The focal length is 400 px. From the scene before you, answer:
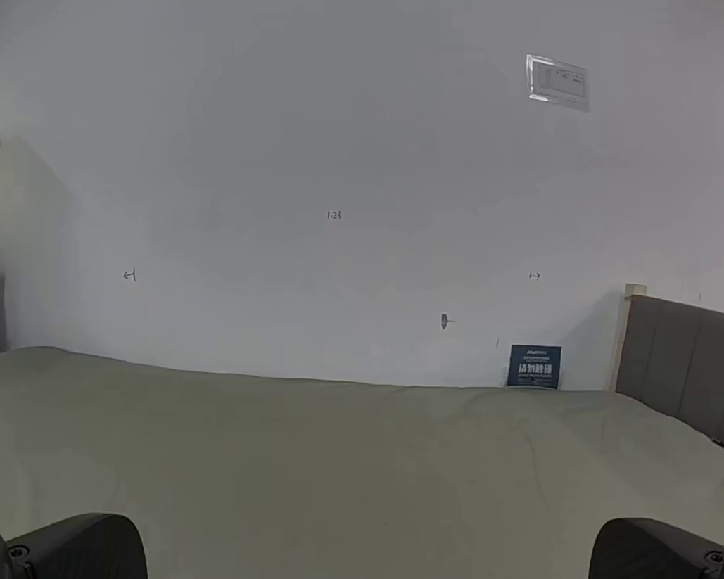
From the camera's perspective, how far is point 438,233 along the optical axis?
111.6 cm

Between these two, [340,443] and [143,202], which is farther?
[143,202]

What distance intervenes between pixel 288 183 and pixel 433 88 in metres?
0.50

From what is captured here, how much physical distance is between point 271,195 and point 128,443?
74.9cm

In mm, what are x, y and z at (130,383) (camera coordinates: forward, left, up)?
(907, 603, -233)

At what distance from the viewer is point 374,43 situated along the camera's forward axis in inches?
41.60

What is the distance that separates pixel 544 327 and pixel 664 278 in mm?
515

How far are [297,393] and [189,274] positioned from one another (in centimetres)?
48.9

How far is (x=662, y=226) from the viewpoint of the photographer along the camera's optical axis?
3.653ft

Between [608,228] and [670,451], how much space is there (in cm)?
75.0

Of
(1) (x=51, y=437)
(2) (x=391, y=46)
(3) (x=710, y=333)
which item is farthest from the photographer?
(2) (x=391, y=46)

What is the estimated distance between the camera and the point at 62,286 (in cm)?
111.3

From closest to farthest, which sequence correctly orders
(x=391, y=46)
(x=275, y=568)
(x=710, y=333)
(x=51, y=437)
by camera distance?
(x=275, y=568)
(x=51, y=437)
(x=710, y=333)
(x=391, y=46)

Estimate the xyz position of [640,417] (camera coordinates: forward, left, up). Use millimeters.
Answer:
(792, -687, -303)

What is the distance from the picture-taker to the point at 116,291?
1118mm

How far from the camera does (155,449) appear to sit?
60.3 cm

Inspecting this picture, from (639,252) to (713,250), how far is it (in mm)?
402

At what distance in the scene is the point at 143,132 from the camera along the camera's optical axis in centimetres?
107.2

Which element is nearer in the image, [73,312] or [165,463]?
[165,463]

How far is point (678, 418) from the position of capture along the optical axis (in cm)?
73.3

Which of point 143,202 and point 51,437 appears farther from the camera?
point 143,202

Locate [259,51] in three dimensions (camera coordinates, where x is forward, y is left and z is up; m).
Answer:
(1.052, 0.310, 0.722)

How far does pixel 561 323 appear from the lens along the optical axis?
114.2 centimetres
